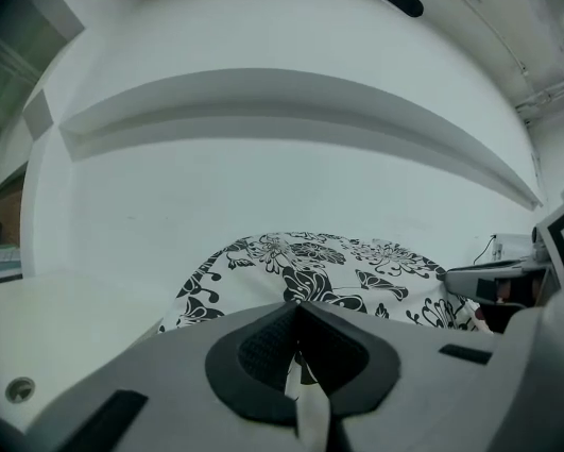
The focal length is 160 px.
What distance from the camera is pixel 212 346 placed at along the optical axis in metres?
0.06

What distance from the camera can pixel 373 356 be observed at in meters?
0.05

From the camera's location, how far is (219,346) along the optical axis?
5.9cm

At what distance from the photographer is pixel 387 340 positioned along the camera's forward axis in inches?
2.08

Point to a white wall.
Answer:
(275,165)

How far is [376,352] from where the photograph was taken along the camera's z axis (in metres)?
0.05

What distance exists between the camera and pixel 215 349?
5.6cm

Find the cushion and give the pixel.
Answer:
(317, 271)
